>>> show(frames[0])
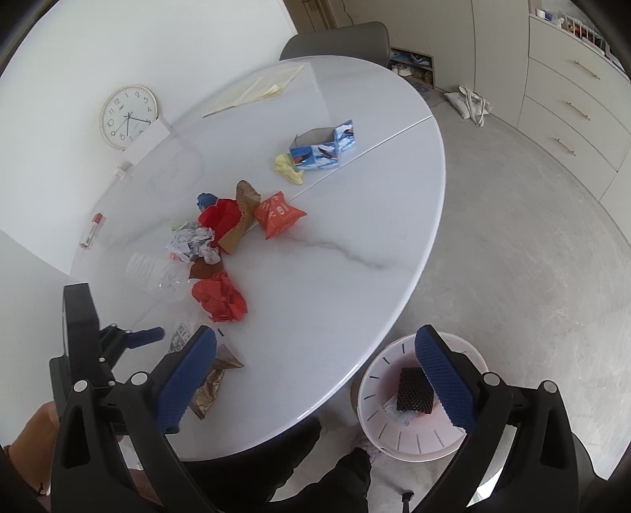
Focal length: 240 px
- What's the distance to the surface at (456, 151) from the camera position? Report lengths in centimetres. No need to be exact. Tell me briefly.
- 118 cm or so.
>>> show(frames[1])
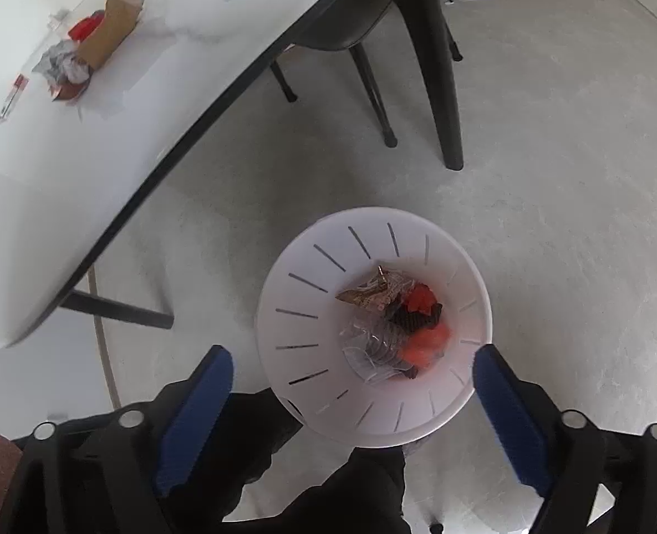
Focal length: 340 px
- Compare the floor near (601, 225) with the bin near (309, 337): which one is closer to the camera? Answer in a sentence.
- The bin is nearer the lens.
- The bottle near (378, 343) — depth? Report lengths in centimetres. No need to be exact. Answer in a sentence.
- The depth is 52 cm.
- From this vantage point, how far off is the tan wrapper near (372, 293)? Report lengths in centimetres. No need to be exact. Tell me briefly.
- 50 cm from the camera.
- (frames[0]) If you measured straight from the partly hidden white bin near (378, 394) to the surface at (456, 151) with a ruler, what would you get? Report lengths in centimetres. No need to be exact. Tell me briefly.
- Just about 138 cm.
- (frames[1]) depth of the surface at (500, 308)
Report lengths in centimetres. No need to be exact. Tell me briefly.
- Depth: 77 cm.
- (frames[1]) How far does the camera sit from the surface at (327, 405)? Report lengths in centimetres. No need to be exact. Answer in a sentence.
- I'd estimate 39 cm.
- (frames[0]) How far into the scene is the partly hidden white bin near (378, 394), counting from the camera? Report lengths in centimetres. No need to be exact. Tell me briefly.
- 49 cm.
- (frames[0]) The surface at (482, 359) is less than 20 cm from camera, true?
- No
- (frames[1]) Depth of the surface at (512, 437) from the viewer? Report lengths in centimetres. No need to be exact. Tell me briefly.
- Maybe 7 cm.
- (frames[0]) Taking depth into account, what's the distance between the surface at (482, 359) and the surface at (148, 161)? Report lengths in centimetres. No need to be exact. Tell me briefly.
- Roughly 105 cm.
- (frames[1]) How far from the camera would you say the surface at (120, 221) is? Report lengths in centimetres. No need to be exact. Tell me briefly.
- Around 19 cm.
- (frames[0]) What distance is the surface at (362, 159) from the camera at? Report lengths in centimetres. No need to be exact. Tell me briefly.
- Approximately 32 cm.
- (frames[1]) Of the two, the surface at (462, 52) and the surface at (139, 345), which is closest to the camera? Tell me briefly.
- Closer: the surface at (462, 52)
